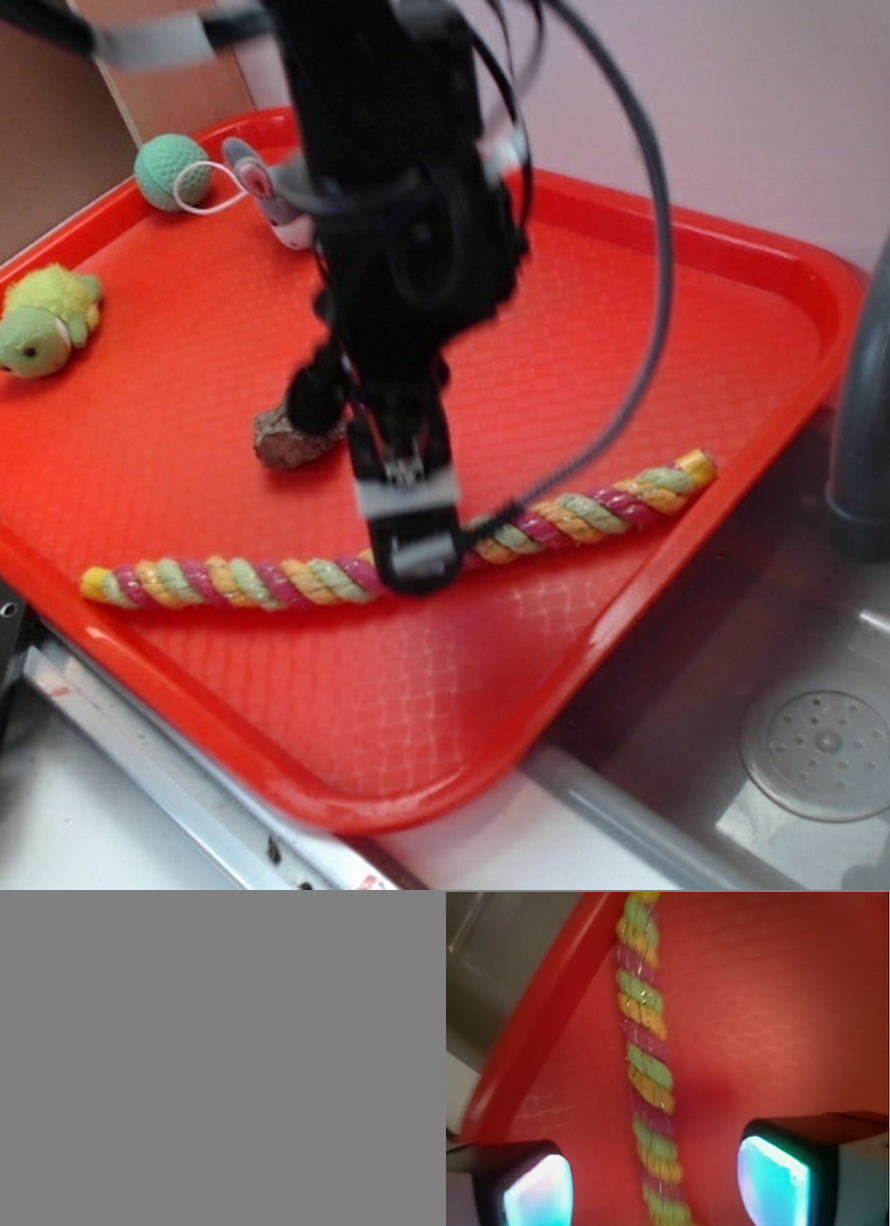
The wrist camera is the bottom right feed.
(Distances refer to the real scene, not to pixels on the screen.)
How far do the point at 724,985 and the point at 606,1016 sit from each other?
5.3 cm

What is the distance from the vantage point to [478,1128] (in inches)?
3.76

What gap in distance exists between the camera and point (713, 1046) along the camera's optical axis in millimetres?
98

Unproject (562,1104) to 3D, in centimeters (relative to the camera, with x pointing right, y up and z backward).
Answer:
(-4.3, -1.9, -10.4)

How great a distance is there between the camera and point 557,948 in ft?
0.29

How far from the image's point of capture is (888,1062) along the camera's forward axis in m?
0.09

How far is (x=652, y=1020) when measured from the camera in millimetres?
92

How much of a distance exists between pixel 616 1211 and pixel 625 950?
0.388 feet

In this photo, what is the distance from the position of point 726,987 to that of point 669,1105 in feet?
0.18

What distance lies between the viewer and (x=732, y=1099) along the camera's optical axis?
0.327ft

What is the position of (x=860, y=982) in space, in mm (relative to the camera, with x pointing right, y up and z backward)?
(90, 35, -92)

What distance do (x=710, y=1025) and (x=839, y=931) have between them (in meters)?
0.07

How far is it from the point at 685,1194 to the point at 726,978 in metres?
0.10

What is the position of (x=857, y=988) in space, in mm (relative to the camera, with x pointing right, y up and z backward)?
(88, 32, -92)

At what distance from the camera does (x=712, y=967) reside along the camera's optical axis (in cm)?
9.6

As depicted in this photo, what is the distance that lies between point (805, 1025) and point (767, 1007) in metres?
0.02

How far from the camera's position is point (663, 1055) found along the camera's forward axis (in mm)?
96

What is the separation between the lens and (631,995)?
3.57 inches
